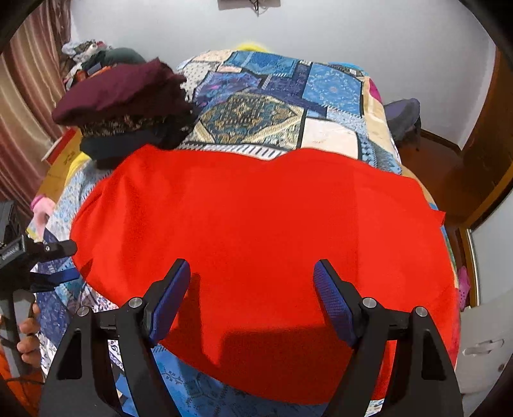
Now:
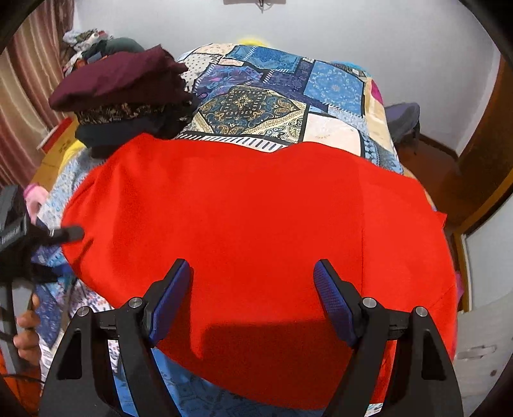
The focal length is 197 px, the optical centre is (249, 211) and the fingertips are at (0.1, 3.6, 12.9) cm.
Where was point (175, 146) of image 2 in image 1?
[177, 156]
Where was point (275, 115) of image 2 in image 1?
[273, 122]
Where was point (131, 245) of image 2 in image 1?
[137, 251]
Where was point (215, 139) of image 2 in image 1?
[216, 148]
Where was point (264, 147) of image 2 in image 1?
[263, 154]
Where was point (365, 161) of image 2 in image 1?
[361, 164]
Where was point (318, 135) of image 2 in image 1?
[315, 140]
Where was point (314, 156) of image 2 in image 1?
[311, 162]
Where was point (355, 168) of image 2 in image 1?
[351, 172]
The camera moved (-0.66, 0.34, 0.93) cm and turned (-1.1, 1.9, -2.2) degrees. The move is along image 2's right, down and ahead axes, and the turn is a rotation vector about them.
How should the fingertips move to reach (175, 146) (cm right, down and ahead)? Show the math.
In image 1: (177, 156)
Lens distortion: small
Without the rotation = (177, 156) rotated by (1.1, -1.9, 2.2) degrees = (171, 148)
Shift in x = 171 − 175 = -4 px, too small to triangulate
Depth by eye ≈ 25.6 cm
Right of the camera ≈ -10.5 cm
Down from the camera ≈ -9.3 cm
Offset = (right, down, depth) − fingertips = (-10.5, -9.3, 25.6) − (0.1, 3.6, 12.9) = (-10.6, -12.9, 12.7) cm
Between the fingers? no
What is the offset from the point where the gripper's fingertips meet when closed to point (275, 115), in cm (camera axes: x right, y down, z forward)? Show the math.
In image 1: (273, 122)
Lens distortion: small
Without the rotation = (273, 122) rotated by (1.1, -1.9, 2.2) degrees = (270, 119)
Shift in x = 270 − 275 = -5 px, too small to triangulate
Depth by eye ≈ 29.4 cm
Right of the camera ≈ 4.2 cm
Down from the camera ≈ -15.7 cm
Offset = (right, down, depth) − fingertips = (4.2, -15.7, 29.4) − (0.1, 3.6, 12.9) = (4.1, -19.3, 16.5) cm
Between the fingers? no
